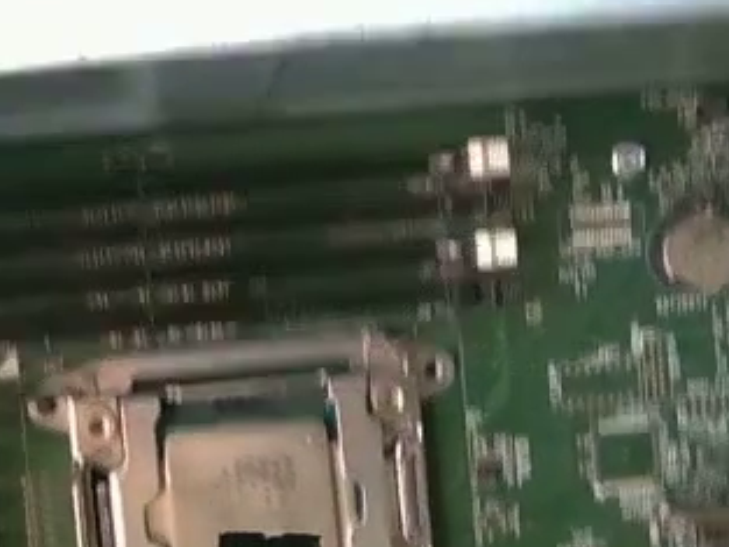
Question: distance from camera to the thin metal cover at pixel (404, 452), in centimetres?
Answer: 22.5 centimetres

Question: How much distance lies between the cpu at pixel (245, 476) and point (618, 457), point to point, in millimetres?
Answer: 92 millimetres

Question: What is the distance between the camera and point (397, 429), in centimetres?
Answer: 22.6 centimetres

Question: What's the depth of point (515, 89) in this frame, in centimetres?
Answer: 22.4 centimetres

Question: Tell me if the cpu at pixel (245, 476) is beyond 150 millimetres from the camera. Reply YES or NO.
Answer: YES

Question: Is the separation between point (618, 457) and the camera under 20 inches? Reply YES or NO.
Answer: YES

